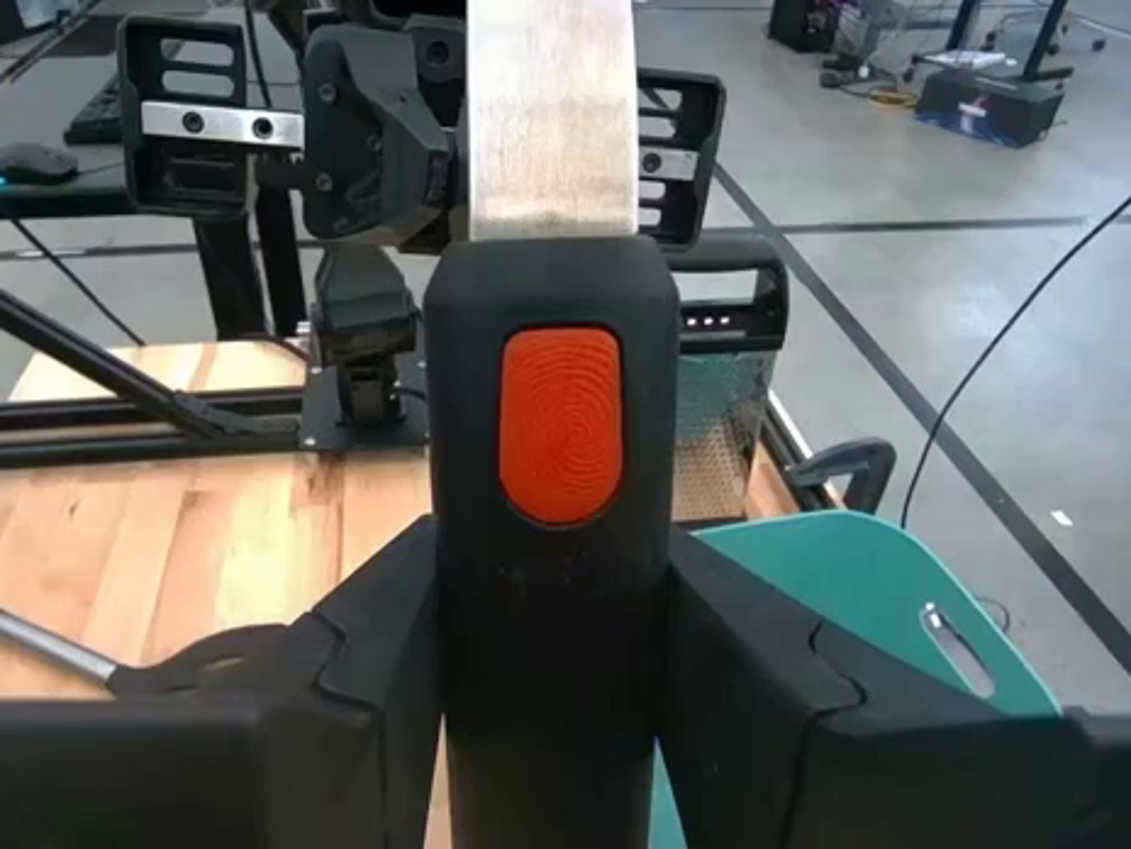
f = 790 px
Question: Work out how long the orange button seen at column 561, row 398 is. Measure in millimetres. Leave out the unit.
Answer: 20

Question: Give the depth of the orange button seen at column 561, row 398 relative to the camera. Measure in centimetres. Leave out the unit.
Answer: 8.0

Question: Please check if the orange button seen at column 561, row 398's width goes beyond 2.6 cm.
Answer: No.

